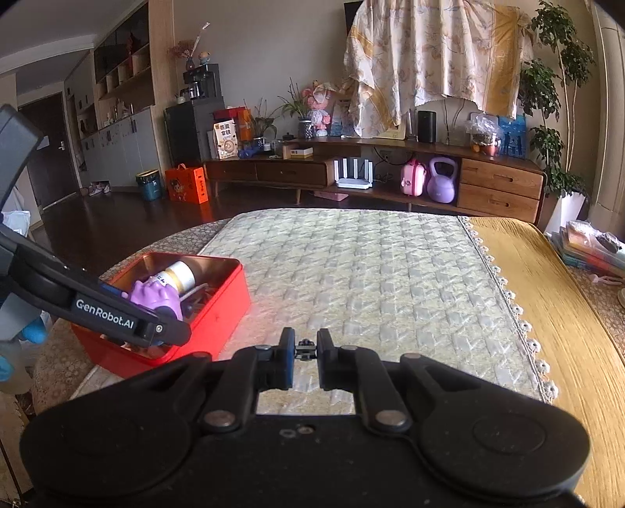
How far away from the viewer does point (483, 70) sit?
1.187 m

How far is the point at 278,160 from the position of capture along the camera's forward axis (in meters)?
1.941

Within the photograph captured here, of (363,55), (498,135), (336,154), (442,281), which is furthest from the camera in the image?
(336,154)

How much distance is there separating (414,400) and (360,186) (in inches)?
74.20

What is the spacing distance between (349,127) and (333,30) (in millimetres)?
761

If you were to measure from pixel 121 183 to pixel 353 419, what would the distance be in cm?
413.2

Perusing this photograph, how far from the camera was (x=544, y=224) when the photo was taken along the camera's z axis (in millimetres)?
1238

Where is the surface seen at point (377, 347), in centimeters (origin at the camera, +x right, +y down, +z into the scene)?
(7.8, 8.8, 30.7)

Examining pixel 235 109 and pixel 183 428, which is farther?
pixel 235 109

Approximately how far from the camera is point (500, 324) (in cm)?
30.7

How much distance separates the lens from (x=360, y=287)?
1.327 ft

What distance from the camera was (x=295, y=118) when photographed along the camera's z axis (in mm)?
2019

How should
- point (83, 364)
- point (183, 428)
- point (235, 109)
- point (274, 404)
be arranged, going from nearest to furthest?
point (183, 428) < point (274, 404) < point (83, 364) < point (235, 109)

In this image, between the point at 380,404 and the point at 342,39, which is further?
the point at 342,39

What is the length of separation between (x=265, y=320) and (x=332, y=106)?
6.409 ft

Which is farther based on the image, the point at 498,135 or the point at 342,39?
the point at 342,39

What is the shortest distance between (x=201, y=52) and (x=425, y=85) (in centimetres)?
196.2

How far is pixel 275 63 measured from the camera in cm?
187.4

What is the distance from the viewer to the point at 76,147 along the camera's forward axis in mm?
3472

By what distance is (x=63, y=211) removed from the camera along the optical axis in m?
3.165

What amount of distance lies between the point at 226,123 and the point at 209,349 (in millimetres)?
2328

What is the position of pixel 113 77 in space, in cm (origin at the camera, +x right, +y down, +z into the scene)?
(-246.4, -241.6, 248.9)

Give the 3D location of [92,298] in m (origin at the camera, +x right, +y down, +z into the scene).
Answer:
(-0.096, 0.014, 0.104)
